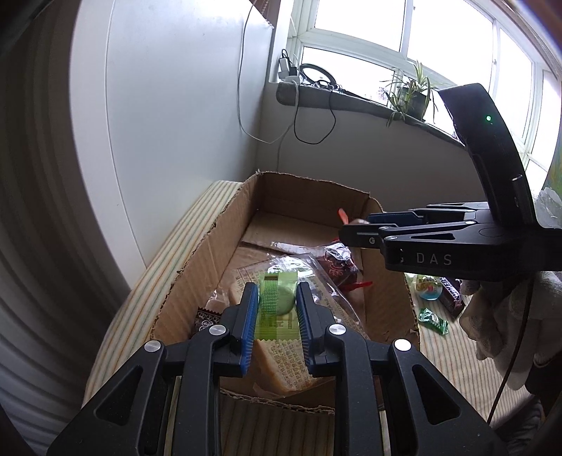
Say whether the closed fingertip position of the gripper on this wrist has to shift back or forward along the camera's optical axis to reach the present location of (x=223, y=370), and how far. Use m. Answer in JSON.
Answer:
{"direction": "back", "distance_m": 0.066}

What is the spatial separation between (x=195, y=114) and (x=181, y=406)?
0.319 metres

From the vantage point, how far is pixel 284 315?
10.9cm

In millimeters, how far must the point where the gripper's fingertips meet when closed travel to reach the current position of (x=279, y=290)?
16

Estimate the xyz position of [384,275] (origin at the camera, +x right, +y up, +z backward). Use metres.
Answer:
(0.107, -0.042, -0.193)

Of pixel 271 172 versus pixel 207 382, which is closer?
pixel 207 382

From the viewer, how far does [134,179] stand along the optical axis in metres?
0.174

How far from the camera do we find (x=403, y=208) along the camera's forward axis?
29.51 inches

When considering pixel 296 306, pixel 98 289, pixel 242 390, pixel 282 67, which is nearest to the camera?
pixel 296 306

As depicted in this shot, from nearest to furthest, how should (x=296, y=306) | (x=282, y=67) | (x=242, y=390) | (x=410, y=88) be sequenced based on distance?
(x=296, y=306)
(x=242, y=390)
(x=410, y=88)
(x=282, y=67)

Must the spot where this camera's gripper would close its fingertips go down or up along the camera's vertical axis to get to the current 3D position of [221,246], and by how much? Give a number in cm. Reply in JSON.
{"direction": "up", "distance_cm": 2.2}

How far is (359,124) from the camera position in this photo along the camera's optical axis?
61.1 cm

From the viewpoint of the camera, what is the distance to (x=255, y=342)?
13.1 centimetres

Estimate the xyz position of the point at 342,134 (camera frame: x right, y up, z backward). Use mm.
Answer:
(218, 330, -642)

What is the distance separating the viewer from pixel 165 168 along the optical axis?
0.749ft

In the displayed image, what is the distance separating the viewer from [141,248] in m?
0.207

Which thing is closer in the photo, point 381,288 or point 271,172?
point 381,288

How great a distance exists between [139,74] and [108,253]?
6.50 inches

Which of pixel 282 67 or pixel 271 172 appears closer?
pixel 271 172

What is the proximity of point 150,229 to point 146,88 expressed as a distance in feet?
0.512

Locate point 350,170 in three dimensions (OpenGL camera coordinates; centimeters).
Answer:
(26.0, 22.2, -70.7)

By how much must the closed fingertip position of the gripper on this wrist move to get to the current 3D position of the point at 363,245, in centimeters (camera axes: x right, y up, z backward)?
(6.1, 2.6, -1.2)

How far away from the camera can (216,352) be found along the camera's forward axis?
7.0 centimetres

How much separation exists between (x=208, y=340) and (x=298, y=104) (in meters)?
0.711

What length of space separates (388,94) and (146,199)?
727 millimetres

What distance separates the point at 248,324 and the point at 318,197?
0.785 ft

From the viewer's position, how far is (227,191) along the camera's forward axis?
0.365 meters
